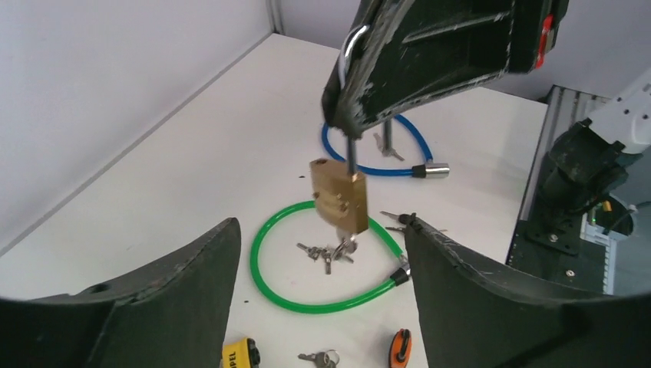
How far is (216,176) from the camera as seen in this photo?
2.019 ft

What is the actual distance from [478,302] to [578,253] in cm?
51.8

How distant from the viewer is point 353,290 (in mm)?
469

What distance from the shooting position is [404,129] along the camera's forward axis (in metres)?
0.659

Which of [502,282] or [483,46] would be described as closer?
[502,282]

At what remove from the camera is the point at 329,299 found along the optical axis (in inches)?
18.25

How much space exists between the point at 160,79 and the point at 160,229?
343mm

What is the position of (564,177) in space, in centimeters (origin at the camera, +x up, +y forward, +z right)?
(1.1, 46.9, 34.1)

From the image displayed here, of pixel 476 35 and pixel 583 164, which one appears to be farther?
pixel 583 164

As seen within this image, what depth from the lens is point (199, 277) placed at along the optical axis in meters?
0.098

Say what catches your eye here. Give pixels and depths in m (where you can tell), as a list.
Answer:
- yellow padlock [239,354]
- blue cable lock [374,162]
- ring [343,244]
- brass padlock [338,195]: 0.138 m

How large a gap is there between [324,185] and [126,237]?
53.2cm

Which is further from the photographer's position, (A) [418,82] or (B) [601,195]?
(B) [601,195]

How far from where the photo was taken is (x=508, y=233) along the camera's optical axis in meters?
0.508

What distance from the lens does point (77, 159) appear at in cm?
60.9

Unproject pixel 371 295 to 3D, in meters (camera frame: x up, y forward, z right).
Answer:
(-0.150, 0.447, 0.060)

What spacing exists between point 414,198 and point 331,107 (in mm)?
464

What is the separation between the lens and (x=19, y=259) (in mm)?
534
